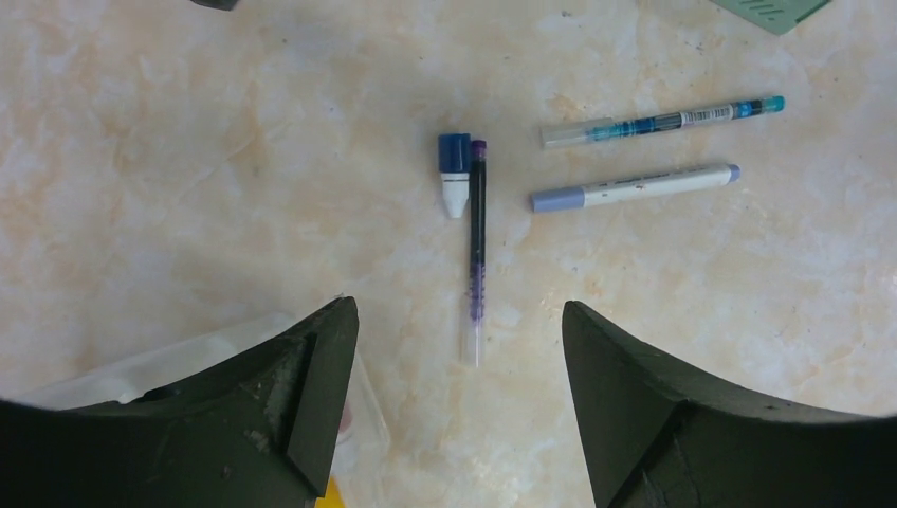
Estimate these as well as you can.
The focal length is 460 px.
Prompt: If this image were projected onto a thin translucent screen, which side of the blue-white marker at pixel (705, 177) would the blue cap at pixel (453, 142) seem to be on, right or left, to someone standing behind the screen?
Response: right

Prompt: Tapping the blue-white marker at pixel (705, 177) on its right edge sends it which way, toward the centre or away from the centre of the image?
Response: toward the centre

